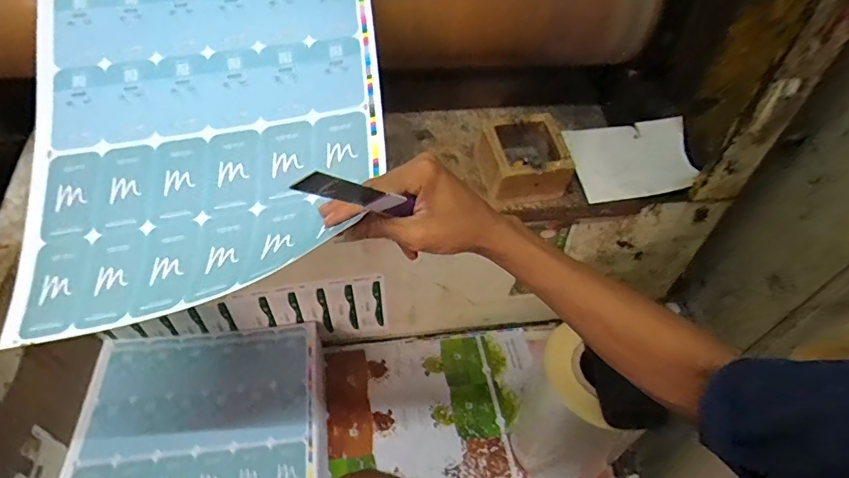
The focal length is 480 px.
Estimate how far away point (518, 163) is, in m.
0.752
